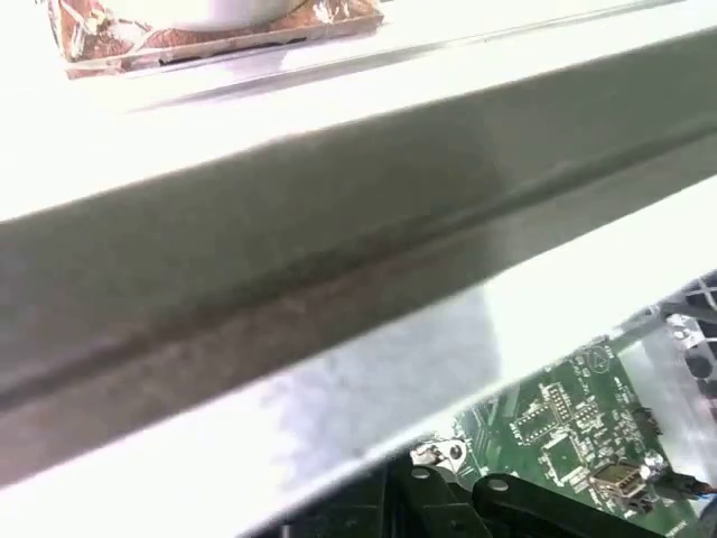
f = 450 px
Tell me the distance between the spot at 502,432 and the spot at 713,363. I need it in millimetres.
137 millimetres.

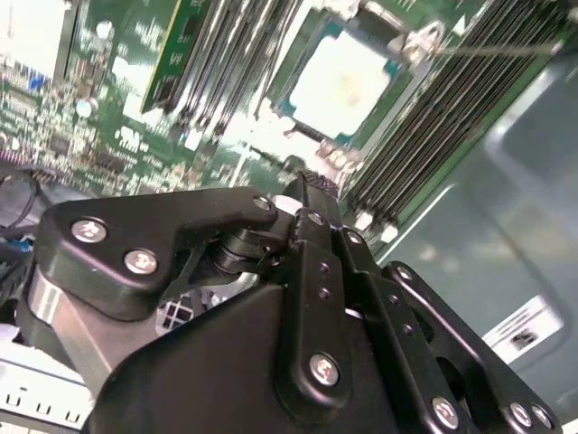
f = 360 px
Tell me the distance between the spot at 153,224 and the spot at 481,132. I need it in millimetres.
201 millimetres.

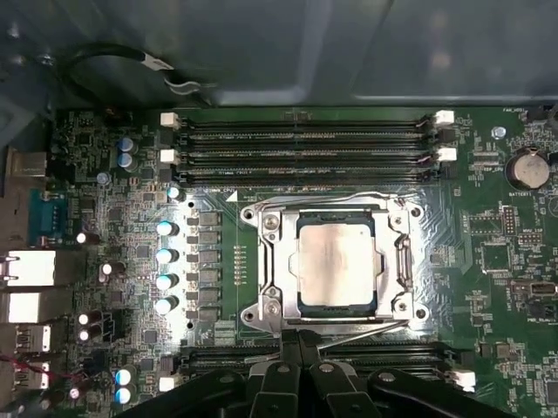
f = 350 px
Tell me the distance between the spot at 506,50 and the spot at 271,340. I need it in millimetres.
178 millimetres.

